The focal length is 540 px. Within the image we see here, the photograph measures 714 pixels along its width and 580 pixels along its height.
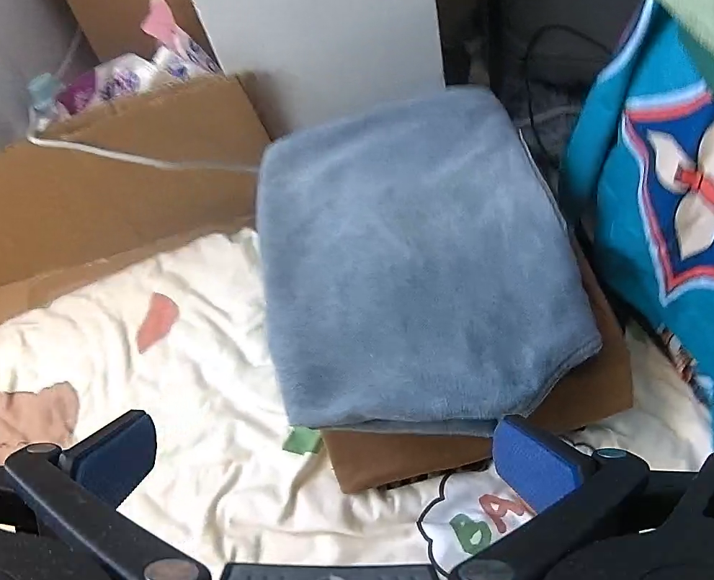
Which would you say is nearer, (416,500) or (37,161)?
(416,500)

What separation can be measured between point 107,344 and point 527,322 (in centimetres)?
47.8

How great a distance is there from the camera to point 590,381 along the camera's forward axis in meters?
0.410

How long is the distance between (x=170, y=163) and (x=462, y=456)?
0.412m

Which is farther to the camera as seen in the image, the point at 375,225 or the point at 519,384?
the point at 375,225

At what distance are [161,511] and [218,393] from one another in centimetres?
13.8

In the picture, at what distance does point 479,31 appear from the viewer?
2.489ft

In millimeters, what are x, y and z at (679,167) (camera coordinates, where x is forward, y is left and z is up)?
(338, -237, 90)

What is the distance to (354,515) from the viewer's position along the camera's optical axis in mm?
444

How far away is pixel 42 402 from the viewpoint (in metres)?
0.570

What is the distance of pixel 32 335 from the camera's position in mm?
631

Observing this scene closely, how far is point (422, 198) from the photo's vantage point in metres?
0.446

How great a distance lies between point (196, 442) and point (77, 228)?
1.143 feet

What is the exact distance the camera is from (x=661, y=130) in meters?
0.351

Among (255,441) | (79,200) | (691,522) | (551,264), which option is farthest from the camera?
(79,200)

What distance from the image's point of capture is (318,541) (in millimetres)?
440

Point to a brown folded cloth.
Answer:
(484,452)

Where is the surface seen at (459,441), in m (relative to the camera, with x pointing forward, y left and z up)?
(0.422, -0.084, -0.123)
